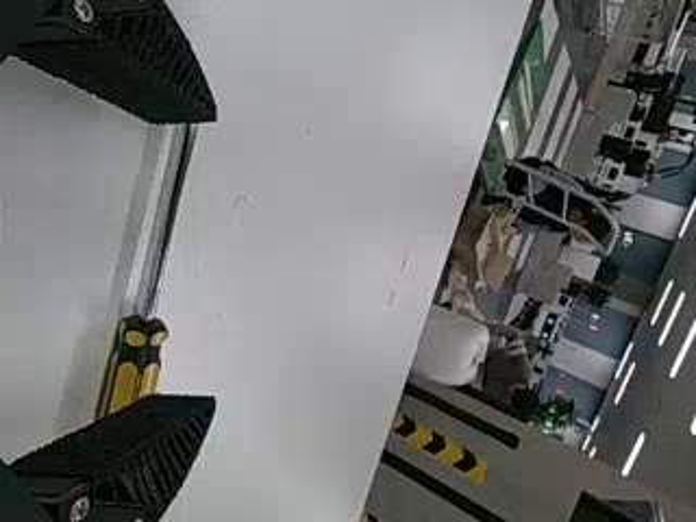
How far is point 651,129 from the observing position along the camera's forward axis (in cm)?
848.4

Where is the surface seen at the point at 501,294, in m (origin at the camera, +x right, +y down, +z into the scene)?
(1.946, 0.428, 5.830)

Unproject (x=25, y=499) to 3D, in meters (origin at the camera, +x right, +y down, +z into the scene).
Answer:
(-0.073, 0.054, 0.113)

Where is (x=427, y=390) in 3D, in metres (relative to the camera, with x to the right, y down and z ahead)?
(0.494, 0.801, 2.885)

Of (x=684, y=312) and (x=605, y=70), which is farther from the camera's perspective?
(x=684, y=312)

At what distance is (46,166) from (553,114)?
486.4 centimetres

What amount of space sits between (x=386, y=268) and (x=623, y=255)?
13977mm

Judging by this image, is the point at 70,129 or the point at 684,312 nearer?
the point at 70,129

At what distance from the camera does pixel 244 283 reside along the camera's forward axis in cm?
28.1

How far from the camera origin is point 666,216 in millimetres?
11703

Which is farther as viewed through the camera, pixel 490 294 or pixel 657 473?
pixel 657 473

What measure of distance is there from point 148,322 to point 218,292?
52mm

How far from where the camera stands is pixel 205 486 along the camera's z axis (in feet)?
1.065

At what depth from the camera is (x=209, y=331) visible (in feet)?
0.886

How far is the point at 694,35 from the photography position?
10.362 m

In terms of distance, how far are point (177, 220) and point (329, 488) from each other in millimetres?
427

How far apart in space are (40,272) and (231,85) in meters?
0.109

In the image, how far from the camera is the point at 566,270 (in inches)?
271.75

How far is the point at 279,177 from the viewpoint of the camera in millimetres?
270

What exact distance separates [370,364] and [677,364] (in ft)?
29.075

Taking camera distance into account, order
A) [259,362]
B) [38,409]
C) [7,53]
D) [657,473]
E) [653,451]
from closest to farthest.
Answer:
[7,53]
[38,409]
[259,362]
[657,473]
[653,451]

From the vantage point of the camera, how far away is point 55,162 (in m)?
0.170

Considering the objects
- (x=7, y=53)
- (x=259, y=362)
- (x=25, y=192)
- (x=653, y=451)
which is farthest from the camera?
(x=653, y=451)
